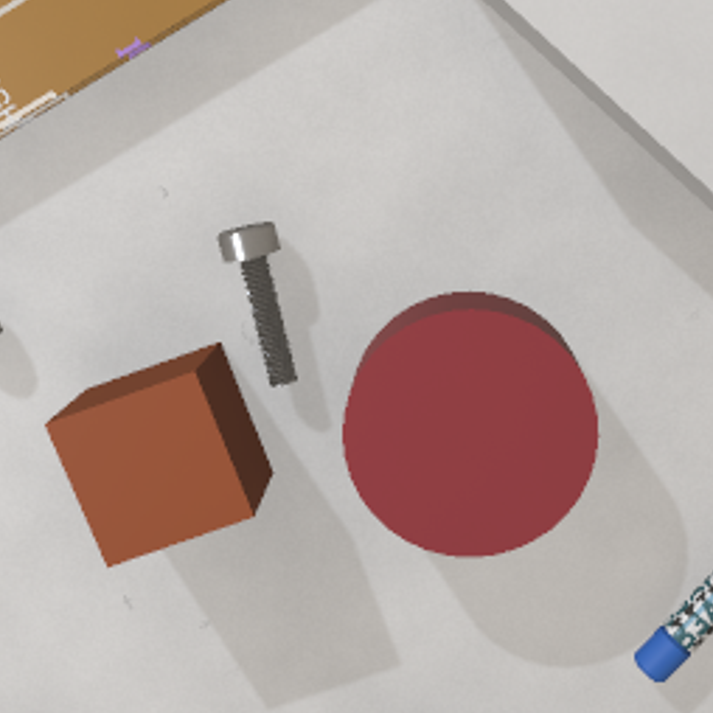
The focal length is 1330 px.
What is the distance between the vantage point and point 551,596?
0.919ft

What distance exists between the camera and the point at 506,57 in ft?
0.851

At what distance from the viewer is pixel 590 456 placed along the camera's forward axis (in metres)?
0.250

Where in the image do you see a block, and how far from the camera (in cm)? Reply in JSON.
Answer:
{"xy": [161, 456], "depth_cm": 24.8}

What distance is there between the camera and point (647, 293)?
266mm

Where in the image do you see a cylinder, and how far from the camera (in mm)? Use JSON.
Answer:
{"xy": [470, 425], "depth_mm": 251}

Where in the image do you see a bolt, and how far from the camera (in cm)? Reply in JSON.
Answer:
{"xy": [262, 293], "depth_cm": 26.3}

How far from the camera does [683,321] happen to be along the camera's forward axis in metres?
0.267

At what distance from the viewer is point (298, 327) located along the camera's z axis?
272 mm

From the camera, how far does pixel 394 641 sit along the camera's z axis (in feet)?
0.933
